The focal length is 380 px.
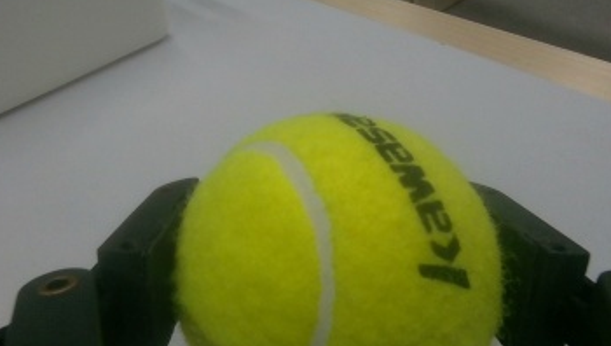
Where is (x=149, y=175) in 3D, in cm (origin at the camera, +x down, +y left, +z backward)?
(0.2, 9.3, -22.2)

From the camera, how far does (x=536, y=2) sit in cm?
192.5

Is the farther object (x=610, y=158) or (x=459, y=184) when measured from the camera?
(x=610, y=158)

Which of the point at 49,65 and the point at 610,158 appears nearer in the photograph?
the point at 610,158

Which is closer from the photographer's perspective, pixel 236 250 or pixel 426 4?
pixel 236 250

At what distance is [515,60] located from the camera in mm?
342

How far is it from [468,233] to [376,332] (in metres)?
0.02

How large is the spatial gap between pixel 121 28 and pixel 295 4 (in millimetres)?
168

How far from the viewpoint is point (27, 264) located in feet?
0.59

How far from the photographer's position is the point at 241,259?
0.06m

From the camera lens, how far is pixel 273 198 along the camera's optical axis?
2.43 inches

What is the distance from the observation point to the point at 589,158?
0.23 metres

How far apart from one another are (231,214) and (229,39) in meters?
0.30

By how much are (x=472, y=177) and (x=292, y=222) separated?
18.5 centimetres

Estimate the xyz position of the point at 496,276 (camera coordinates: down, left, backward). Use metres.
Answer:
(0.018, -0.033, -0.067)

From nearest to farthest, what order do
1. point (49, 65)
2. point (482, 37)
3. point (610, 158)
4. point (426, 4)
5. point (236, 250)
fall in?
point (236, 250) < point (610, 158) < point (49, 65) < point (482, 37) < point (426, 4)

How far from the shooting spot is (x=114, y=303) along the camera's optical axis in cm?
6.5

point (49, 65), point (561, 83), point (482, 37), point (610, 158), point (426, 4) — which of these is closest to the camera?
point (610, 158)

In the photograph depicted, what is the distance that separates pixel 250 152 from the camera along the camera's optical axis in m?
0.07

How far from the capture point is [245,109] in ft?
0.86

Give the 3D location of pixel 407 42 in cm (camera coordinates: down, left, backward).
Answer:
(-10.9, -8.5, -32.1)

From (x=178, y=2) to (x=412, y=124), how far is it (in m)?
0.28

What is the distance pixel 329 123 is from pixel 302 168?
0.01 meters
